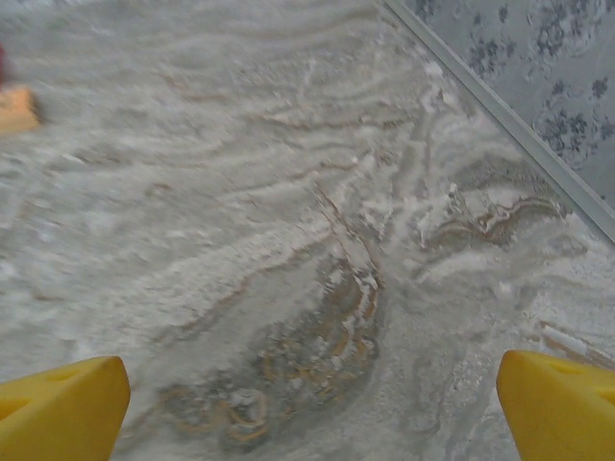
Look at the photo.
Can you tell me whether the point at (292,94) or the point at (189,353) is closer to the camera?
In the comparison between the point at (292,94) and the point at (189,353), the closer to the camera is the point at (189,353).
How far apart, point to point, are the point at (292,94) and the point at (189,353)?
Taking depth into account, the point at (292,94) and the point at (189,353) are 7.8 inches apart.
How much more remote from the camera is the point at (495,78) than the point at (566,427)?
The difference in camera distance, the point at (495,78) minus the point at (566,427), is 11.5 inches.
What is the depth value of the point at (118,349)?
The camera is separated from the point at (118,349) by 6.8 inches.
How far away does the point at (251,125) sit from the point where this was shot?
The camera sees the point at (251,125) at a depth of 10.3 inches.
